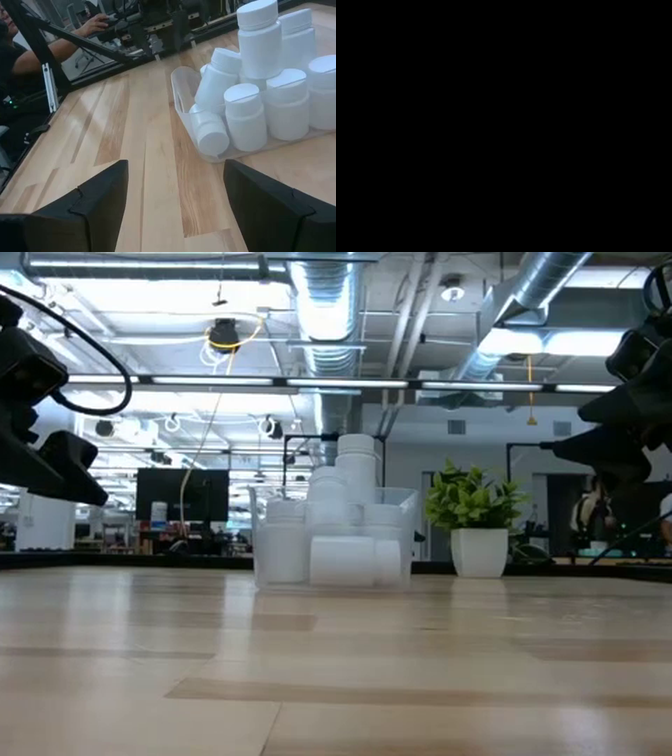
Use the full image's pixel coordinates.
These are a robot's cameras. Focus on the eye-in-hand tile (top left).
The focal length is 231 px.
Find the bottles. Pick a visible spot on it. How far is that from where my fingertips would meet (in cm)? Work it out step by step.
Where the fingertips would meet: at (176, 168), depth ≈ 10.9 cm
Bottles: at (267, 99), depth ≈ 23.4 cm
Ahead = object depth − fingertip depth = 23.4 − 10.9 = 12.5 cm
Right of the fingertips ≈ 10.5 cm
Down from the fingertips ≈ -4.9 cm
Distance = √(ahead² + right² + down²) = √(12.5² + 10.5² + (-4.9)²) = 17.0 cm
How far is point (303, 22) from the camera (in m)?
0.239
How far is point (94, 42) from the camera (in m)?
0.675
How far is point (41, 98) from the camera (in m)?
0.732
